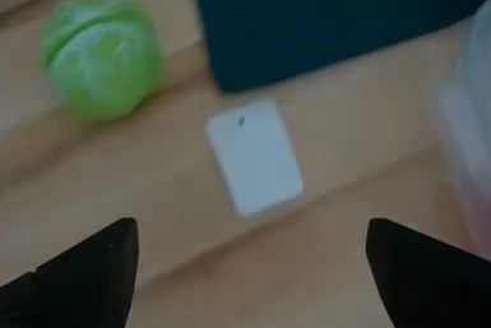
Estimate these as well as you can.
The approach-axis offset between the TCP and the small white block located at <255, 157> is 9 centimeters.
